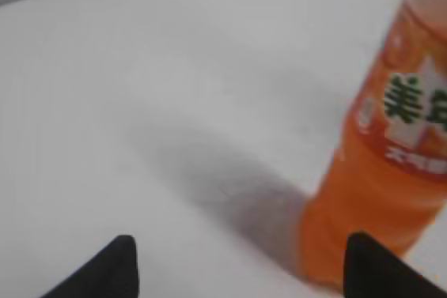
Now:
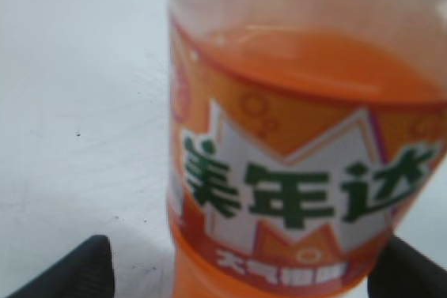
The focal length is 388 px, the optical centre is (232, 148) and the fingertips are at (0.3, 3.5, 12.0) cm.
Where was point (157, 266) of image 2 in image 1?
[283, 193]
